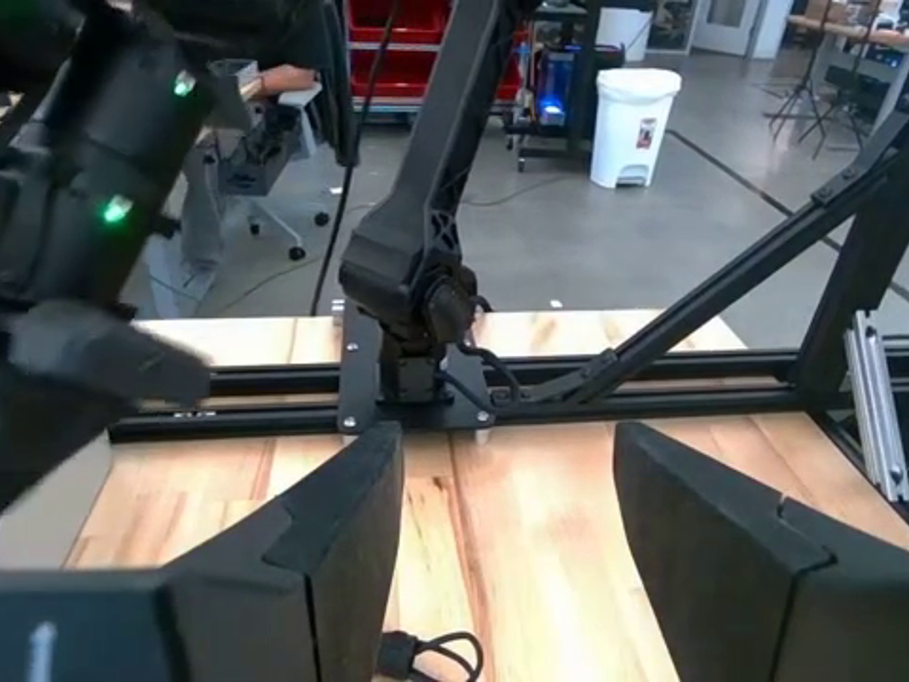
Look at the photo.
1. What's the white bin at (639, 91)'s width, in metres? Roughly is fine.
I'd put it at 0.37 m.
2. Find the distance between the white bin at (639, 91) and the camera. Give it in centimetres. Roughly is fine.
Maybe 326 cm.
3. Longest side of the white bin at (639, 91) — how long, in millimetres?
Approximately 608 mm.
